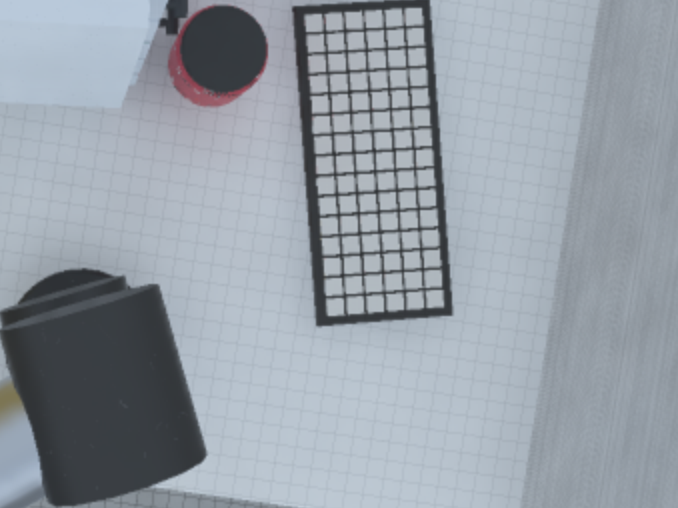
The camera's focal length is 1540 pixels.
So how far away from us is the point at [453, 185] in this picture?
1.5 meters

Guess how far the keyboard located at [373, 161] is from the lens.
1.5 meters

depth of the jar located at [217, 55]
1.3 meters

